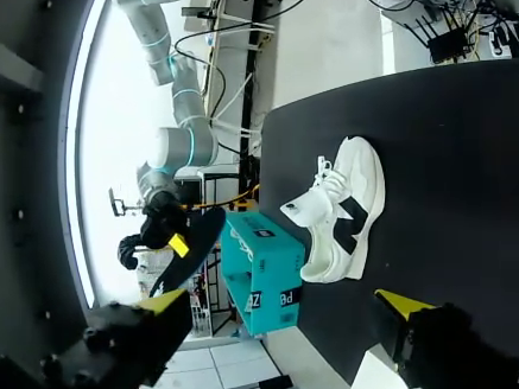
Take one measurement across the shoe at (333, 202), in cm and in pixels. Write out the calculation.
Physical size ≈ 28.4 cm
Edge pixels: (308, 281), (354, 137)
Apparent size = √((354 − 308)² + (281 − 137)²) = 151 px
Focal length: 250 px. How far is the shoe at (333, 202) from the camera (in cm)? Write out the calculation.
Depth = focal length × physical size ÷ apparent size = 250 × 28.4 ÷ 151 = 47.0 cm
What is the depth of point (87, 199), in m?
2.654
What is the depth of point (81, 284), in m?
2.422
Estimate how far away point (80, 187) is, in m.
2.580
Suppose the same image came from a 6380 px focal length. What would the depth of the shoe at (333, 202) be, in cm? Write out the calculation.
Depth = focal length × physical size ÷ apparent size = 6380 × 28.4 ÷ 151 = 1199.9 cm
